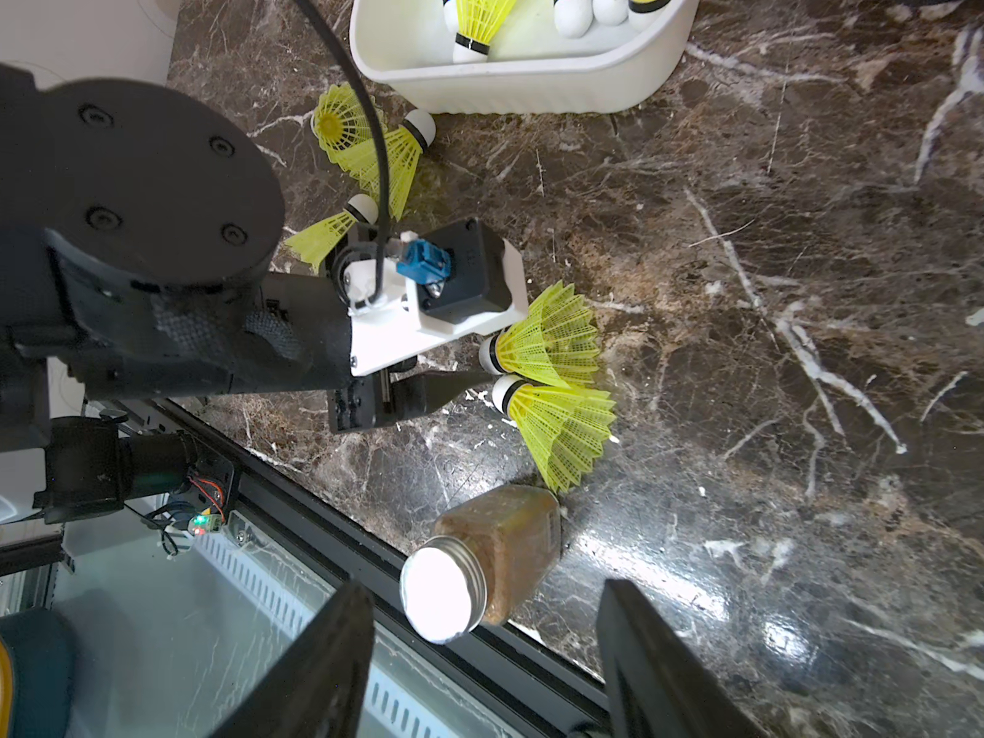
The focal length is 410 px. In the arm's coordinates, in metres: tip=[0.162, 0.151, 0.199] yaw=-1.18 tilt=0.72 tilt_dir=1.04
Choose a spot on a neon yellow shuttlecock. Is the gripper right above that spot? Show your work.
Neon yellow shuttlecock: at (563, 419)
Going straight down, the gripper lands at: (627, 477)
Error right in the image: about -0.033 m
Error up in the image: about 0.035 m
Image right, in the arm's axes = (cos(yaw), sin(yaw)) = (cos(-1.18), sin(-1.18)) = (0.381, -0.925)
Image up, in the arm's axes = (-sin(yaw), cos(yaw)) = (0.925, 0.381)
Move = error right * image right + error up * image up = -0.033 * (0.381, -0.925) + 0.035 * (0.925, 0.381) = (0.020, 0.044) m
New position = tip + move = (0.162, 0.151) + (0.020, 0.044) = (0.182, 0.195) m
Length of the move = sqrt(0.020^2 + 0.044^2) = 0.048 m
Lined up (within 0.02 m)? 0.048 >= 0.02, so no
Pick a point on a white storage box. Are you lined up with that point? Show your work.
White storage box: at (600, 72)
Going straight down, the gripper lands at: (627, 477)
Error right in the image: about 0.000 m
Error up in the image: about 0.214 m
Image right, in the arm's axes = (cos(yaw), sin(yaw)) = (cos(-1.18), sin(-1.18)) = (0.381, -0.925)
Image up, in the arm's axes = (-sin(yaw), cos(yaw)) = (0.925, 0.381)
Move = error right * image right + error up * image up = 0.000 * (0.381, -0.925) + 0.214 * (0.925, 0.381) = (0.198, 0.082) m
New position = tip + move = (0.162, 0.151) + (0.198, 0.082) = (0.360, 0.233) m
Length of the move = sqrt(0.198^2 + 0.082^2) = 0.214 m
Lined up (within 0.02 m)? 0.214 >= 0.02, so no
